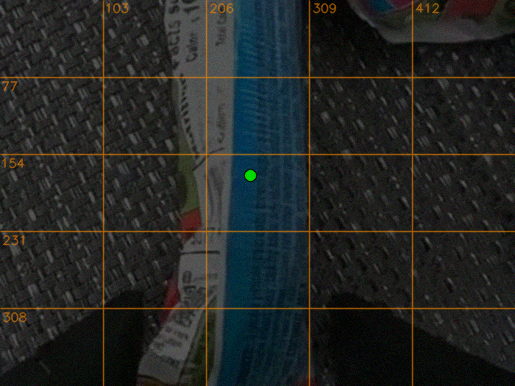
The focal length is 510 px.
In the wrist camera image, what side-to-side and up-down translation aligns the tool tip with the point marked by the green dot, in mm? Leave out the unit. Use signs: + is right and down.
[+0, -34]
